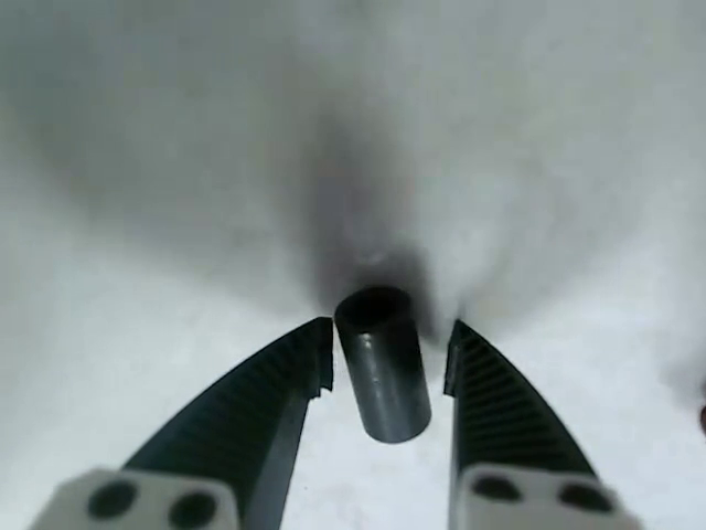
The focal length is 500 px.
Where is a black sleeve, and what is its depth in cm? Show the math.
Pixel: (383, 377)
Endpoints: (349, 374), (421, 356)
Apparent size = √((421 - 349)² + (374 - 356)²) = 74 px
True size ≈ 1.8 cm
Distance from the camera = focal length × true size / apparent size = 500 × 1.8 / 74 = 12.2 cm
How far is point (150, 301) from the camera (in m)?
0.128
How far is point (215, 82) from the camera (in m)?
0.093
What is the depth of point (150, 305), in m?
0.128
